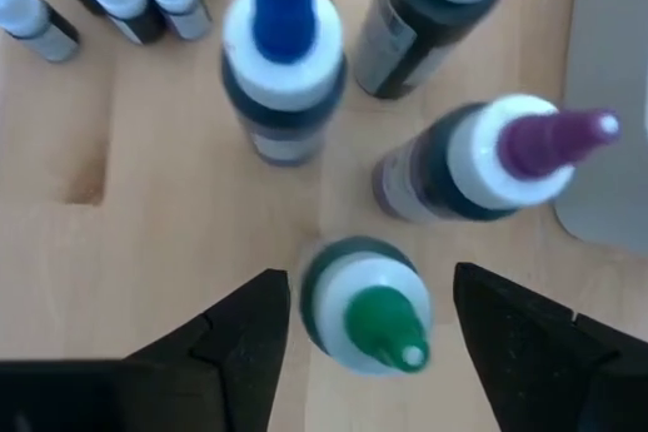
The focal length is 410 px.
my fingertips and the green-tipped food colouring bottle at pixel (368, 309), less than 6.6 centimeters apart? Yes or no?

yes

